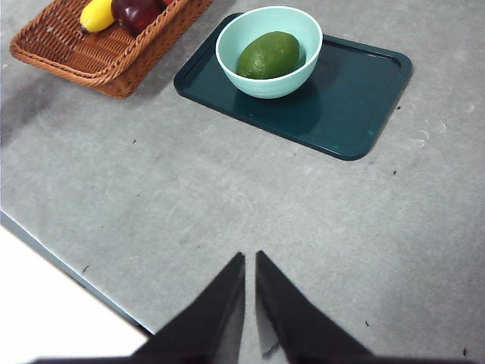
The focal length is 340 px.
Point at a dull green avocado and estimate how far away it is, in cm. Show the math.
Pixel: (268, 54)
Edge pixels: (240, 55), (299, 55)
Apparent size = 299 - 240 = 59 px
Physical size ≈ 6.8 cm
Depth = focal length * physical size / apparent size = 340 * 6.8 / 59 = 39.2 cm
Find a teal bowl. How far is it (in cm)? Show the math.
Pixel: (303, 30)
Edge pixels: (229, 78), (315, 20)
Apparent size = sqrt((315 - 229)^2 + (78 - 20)^2) = 104 px
Physical size ≈ 12.0 cm
Depth = focal length * physical size / apparent size = 340 * 12.0 / 104 = 39.2 cm
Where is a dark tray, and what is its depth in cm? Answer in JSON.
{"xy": [356, 99], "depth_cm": 39.9}
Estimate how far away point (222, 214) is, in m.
0.357
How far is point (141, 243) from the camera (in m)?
0.355
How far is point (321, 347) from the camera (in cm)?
6.8
